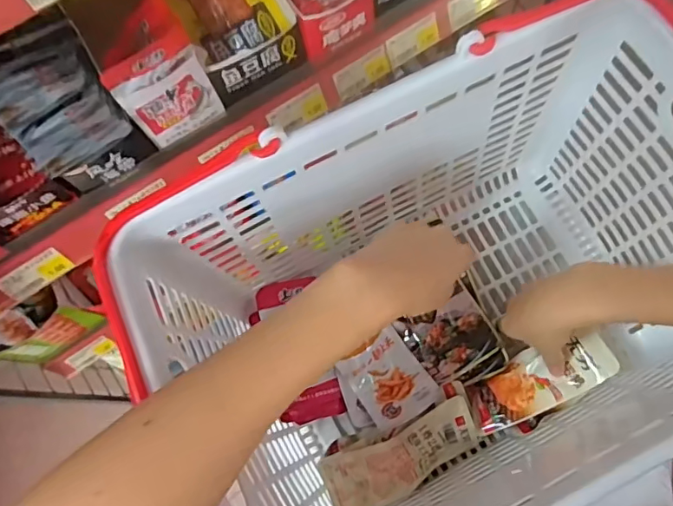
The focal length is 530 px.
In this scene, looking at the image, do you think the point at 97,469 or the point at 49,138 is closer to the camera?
the point at 97,469

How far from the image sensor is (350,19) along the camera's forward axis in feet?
1.596

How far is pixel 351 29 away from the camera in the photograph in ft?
1.652

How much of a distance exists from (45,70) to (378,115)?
0.254 meters

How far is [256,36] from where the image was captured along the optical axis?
1.630 feet

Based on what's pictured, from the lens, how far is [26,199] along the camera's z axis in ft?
1.514

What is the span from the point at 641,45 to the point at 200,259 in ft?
1.245

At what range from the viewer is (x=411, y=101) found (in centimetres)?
39.5

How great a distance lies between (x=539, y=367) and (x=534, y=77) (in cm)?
26.1

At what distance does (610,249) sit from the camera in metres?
0.512

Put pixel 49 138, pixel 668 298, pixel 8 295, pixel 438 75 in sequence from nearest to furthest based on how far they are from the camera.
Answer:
pixel 668 298 → pixel 438 75 → pixel 49 138 → pixel 8 295

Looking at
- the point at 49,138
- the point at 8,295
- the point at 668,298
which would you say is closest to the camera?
the point at 668,298

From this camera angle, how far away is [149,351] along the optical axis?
0.346m

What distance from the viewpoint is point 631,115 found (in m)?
0.425

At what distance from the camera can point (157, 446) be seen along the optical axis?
282mm

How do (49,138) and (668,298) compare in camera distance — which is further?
(49,138)

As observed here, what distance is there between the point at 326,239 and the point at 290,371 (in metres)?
0.213

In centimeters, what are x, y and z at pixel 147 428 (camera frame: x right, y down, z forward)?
(-9.8, 9.3, 28.3)

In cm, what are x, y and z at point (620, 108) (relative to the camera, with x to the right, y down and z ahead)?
(24.1, -12.1, 43.2)

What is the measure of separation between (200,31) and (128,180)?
5.74 inches

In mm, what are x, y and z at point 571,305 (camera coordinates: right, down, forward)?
(181, 41, 383)

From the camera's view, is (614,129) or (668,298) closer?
(668,298)

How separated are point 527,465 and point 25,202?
1.636 feet
